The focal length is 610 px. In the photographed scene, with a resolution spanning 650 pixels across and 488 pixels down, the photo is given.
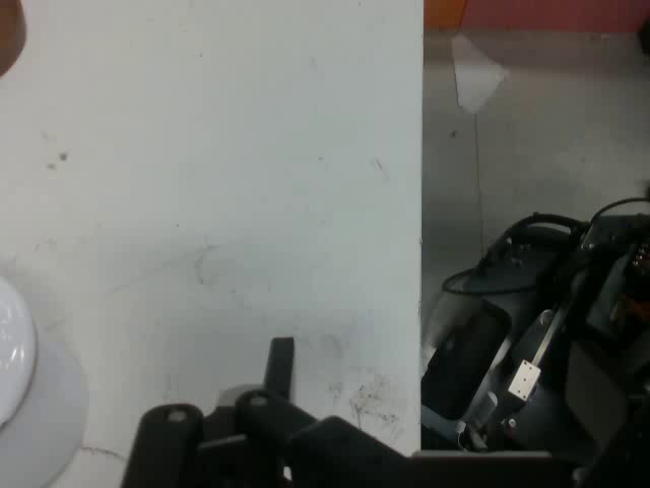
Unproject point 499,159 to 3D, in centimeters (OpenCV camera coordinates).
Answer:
(32.4, -15.7, 115.2)

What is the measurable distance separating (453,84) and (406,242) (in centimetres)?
88.8

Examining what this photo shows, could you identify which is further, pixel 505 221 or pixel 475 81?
pixel 475 81

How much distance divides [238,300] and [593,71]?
110.7cm

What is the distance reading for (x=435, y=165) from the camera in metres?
1.157

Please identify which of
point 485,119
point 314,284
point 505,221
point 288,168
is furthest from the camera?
point 485,119

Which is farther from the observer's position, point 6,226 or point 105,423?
point 6,226

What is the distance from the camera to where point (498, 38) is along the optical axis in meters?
1.304

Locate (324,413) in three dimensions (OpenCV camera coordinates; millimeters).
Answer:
(-1, 105, 380)

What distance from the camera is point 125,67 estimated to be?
524mm

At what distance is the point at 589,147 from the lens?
3.814 feet

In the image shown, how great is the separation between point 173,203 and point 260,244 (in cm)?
7.5

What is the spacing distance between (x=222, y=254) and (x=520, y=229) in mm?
546

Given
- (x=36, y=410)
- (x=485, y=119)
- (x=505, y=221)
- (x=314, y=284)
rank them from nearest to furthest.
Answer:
(x=36, y=410), (x=314, y=284), (x=505, y=221), (x=485, y=119)

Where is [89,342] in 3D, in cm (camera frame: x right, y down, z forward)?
(-15.3, 6.4, 40.1)

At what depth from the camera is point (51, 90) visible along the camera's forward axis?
509 mm

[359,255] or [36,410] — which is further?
[359,255]

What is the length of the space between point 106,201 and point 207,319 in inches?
4.92

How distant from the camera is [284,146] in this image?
0.483m

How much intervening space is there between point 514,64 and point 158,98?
95.6 centimetres

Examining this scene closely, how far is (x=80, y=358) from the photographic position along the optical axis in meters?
0.396

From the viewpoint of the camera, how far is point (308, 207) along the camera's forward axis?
1.491 ft

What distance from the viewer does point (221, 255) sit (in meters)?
0.434
